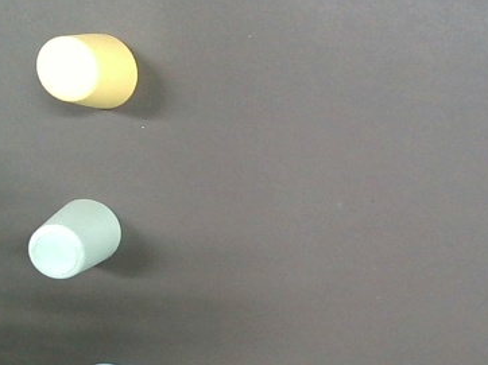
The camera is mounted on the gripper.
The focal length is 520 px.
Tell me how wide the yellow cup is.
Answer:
~0.065 meters
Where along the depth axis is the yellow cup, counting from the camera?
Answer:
~0.465 meters
